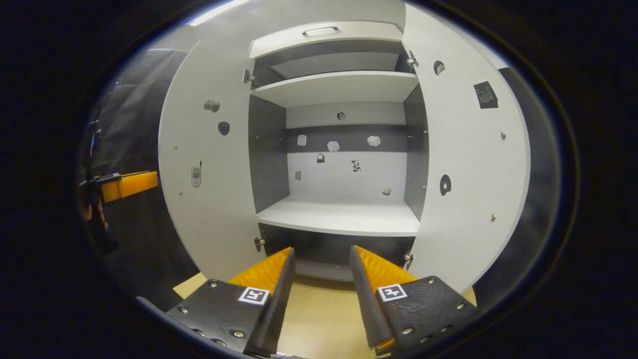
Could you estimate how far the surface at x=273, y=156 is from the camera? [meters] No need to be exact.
0.55 meters, roughly.

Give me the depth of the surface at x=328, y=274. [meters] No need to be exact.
Around 0.45 meters.

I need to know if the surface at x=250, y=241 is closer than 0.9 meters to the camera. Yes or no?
yes

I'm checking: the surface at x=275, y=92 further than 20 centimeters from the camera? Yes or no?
yes

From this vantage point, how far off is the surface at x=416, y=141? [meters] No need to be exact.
Roughly 0.40 meters.

